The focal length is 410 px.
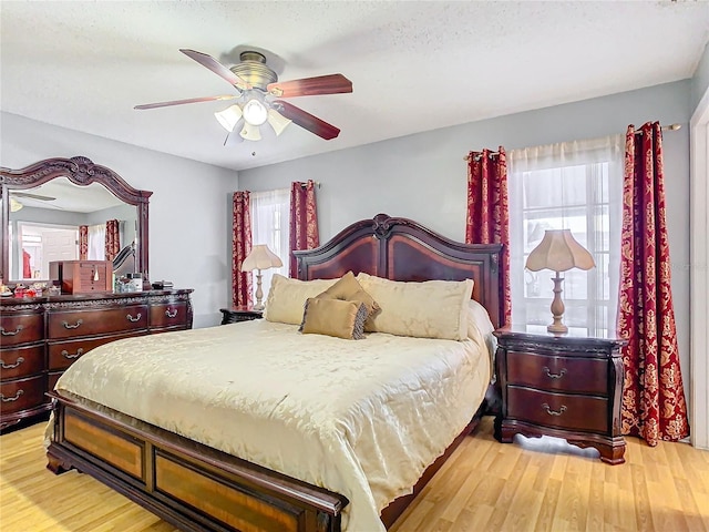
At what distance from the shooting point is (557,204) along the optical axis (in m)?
3.30

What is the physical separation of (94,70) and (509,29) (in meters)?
2.59

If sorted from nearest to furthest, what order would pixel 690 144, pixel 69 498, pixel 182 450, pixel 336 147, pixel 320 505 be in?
pixel 320 505
pixel 182 450
pixel 69 498
pixel 690 144
pixel 336 147

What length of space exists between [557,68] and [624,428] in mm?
2587

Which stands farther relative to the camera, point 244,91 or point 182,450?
point 244,91

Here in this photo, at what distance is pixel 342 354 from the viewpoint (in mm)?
2320

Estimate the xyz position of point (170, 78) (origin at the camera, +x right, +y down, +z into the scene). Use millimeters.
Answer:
(-1253, -1276, 2758)

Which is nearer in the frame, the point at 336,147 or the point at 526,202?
the point at 526,202

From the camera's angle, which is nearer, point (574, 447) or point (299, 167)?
point (574, 447)

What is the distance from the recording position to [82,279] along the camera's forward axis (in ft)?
12.3

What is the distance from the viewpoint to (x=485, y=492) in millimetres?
2254

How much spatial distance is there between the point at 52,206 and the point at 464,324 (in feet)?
12.6

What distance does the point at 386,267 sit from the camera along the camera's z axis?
3838 mm

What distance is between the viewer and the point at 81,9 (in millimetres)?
2029

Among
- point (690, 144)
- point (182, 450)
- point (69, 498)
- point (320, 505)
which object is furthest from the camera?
point (690, 144)

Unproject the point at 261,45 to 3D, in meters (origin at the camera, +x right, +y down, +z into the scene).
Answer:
(-0.54, -1.28, 2.36)

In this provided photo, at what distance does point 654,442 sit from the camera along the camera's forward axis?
2.80 meters

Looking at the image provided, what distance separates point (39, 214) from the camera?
370cm

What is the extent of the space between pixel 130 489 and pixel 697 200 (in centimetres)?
387

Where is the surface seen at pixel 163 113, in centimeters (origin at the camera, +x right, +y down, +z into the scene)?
(-161, -128, 342)

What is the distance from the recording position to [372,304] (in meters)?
3.11

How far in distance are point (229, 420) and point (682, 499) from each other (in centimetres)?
240

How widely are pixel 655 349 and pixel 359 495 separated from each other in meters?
2.54
